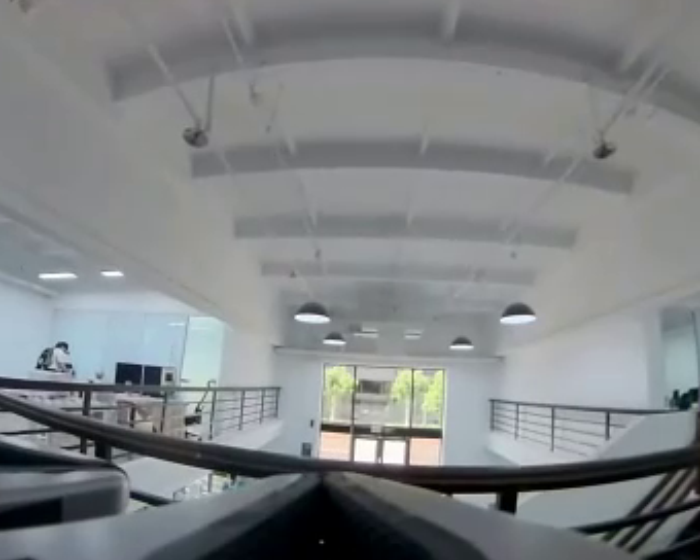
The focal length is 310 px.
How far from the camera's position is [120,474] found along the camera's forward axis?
0.367 feet

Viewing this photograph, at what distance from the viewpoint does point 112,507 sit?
92 mm

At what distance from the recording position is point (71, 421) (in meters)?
0.86

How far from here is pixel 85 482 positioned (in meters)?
0.09

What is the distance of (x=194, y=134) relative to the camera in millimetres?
1945
